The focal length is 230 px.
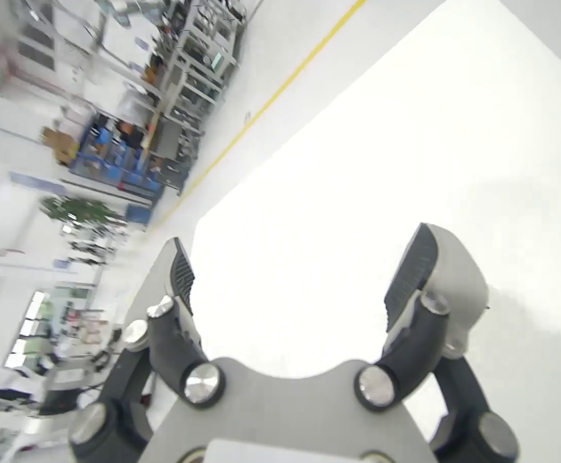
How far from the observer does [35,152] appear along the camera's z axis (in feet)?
14.28

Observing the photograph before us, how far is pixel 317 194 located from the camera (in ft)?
1.46

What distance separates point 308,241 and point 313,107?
5.292ft

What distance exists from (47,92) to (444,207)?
753.3cm

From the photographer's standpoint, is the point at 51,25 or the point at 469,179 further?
the point at 51,25

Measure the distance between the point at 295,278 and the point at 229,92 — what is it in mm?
3863

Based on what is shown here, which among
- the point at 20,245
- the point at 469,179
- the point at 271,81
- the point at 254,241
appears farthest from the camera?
the point at 20,245

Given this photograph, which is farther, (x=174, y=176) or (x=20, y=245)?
(x=20, y=245)

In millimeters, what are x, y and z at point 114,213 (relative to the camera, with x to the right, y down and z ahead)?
(-3857, -447, 5498)

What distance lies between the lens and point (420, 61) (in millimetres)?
335

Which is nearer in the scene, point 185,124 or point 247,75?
point 247,75

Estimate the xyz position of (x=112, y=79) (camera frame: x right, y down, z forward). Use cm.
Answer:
(-353.7, -322.7, 489.8)

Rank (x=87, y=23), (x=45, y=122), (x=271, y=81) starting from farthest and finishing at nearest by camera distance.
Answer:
(x=45, y=122)
(x=87, y=23)
(x=271, y=81)

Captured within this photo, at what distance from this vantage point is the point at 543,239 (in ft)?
0.64

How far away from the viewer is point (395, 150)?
0.33m

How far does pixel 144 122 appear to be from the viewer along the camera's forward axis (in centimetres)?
380.1

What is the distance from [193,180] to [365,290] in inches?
152.70

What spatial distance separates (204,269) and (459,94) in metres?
0.75

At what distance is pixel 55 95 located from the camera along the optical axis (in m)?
5.03

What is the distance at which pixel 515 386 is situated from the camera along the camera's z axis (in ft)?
0.62

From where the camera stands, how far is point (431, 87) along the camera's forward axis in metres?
0.31

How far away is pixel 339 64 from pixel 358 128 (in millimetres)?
1590

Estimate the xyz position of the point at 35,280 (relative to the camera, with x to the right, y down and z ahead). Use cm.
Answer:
(-554.5, 109.6, 553.8)
